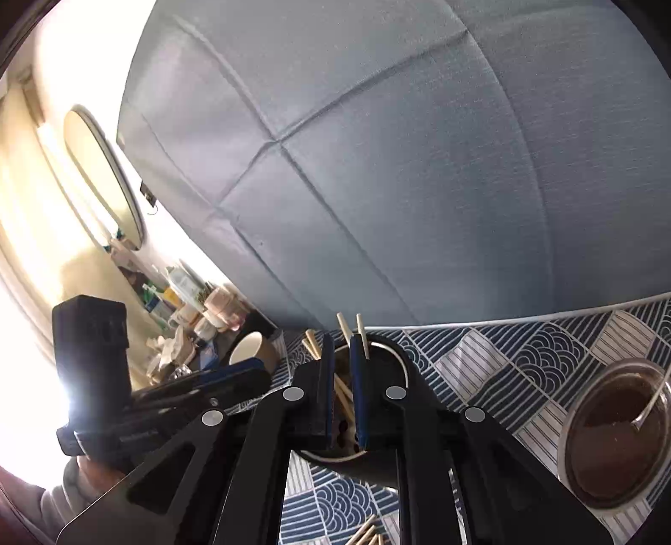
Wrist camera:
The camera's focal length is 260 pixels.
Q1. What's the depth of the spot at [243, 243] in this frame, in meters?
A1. Approx. 0.411 meters

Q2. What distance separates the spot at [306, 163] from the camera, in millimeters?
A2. Approx. 245 millimeters

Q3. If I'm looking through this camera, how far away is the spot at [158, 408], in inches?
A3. Approx. 4.0 inches

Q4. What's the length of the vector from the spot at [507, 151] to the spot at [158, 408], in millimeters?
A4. Approx. 285 millimeters

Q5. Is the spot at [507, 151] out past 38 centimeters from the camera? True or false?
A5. False

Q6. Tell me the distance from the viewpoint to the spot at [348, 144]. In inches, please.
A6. Approx. 8.3 inches

